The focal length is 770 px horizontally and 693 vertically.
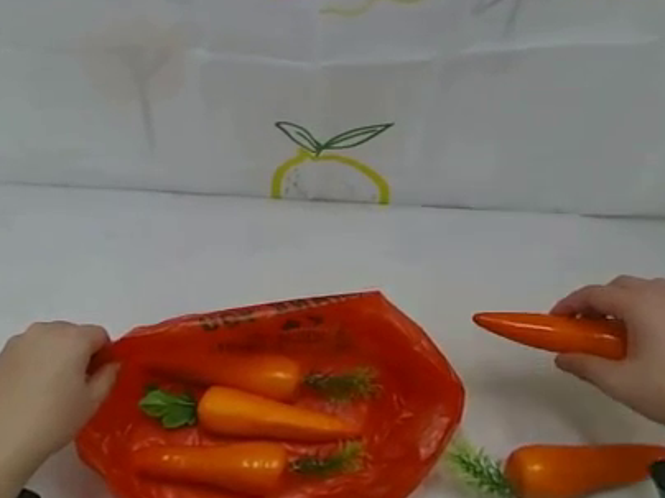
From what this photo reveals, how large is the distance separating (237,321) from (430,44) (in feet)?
1.034

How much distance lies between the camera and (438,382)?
674 mm

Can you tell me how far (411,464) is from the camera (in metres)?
0.652

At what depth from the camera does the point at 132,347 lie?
0.634 meters

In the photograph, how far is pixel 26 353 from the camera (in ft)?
1.828

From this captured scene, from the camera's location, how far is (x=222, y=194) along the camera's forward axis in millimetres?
885

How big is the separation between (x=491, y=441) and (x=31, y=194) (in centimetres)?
55.8

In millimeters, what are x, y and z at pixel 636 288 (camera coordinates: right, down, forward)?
(222, 28, 643)

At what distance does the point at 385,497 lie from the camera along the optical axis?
654 mm

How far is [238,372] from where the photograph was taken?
0.720 meters

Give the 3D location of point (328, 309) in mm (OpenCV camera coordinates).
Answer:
(-6, 56, 692)

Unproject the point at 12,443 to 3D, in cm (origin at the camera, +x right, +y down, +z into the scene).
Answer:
(-21.4, 14.5, 51.7)

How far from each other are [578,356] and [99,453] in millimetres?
374

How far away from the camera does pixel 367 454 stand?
0.668 meters

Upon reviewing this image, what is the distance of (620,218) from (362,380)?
399 millimetres

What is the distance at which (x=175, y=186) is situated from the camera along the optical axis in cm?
87.7
